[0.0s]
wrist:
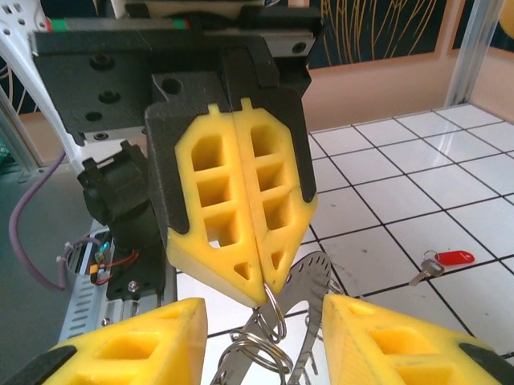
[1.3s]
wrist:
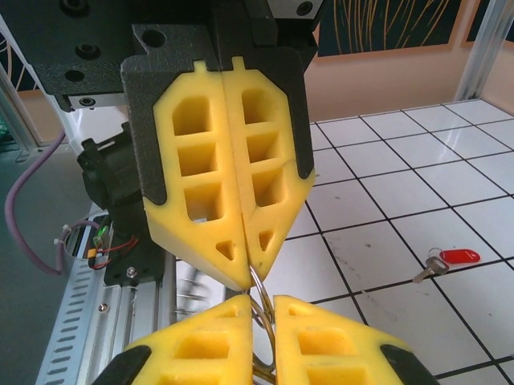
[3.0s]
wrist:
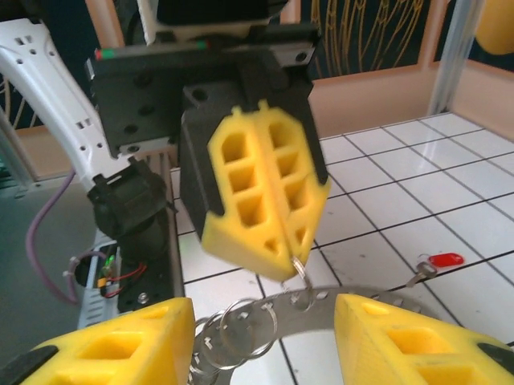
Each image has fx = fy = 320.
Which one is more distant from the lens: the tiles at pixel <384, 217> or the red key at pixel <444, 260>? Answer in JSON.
{"value": "tiles"}
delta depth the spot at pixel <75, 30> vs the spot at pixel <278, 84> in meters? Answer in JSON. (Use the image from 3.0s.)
{"value_m": 0.426}
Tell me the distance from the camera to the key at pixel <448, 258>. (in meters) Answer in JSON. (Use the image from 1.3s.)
{"value_m": 0.388}
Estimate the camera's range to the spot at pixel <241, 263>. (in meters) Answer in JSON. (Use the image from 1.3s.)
{"value_m": 0.090}
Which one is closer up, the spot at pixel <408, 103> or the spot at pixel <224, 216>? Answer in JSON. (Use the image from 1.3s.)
{"value": "spot at pixel <224, 216>"}
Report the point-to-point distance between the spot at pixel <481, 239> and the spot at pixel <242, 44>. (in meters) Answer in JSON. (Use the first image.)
{"value_m": 0.452}
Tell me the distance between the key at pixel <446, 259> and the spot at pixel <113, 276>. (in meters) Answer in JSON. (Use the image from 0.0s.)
{"value_m": 0.425}
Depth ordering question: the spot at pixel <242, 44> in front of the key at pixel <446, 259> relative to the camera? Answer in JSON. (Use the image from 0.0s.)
{"value": true}
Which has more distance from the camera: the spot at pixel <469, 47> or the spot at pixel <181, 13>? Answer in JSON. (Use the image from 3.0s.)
{"value": "spot at pixel <469, 47>"}
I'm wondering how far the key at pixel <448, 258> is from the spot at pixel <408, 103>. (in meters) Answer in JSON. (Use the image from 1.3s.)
{"value_m": 0.509}
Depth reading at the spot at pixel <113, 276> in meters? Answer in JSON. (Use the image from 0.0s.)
{"value_m": 0.407}
